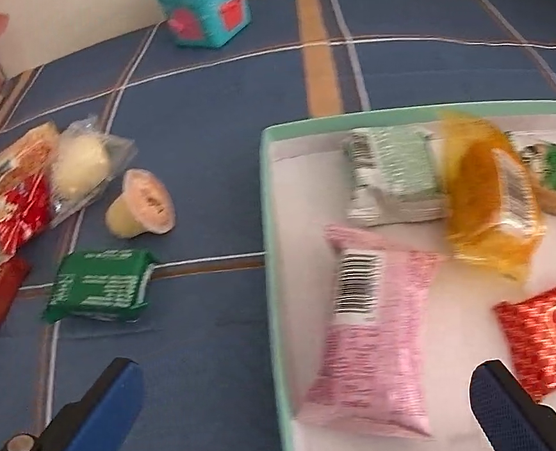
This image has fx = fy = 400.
Input: Camera distance of the pink pack at (371,339)?
Options: 162 millimeters | 42 millimeters | 82 millimeters | 21 millimeters
Output: 162 millimeters
Input: From the camera, how far is the surface at (432,51)?
Options: 76 millimeters | 159 millimeters | 332 millimeters
Output: 332 millimeters
Input: Can you tell me whether the surface at (133,105) or the surface at (451,190) is closer to the camera?
Options: the surface at (133,105) | the surface at (451,190)
Output: the surface at (451,190)
Input: Say how much deeper the surface at (146,24) sits than the surface at (355,365).
Options: 177 millimeters | 317 millimeters
Output: 317 millimeters
Input: Camera-to-surface at (161,235) range?
Options: 262 millimeters | 2084 millimeters | 523 millimeters | 1045 millimeters
Output: 262 millimeters
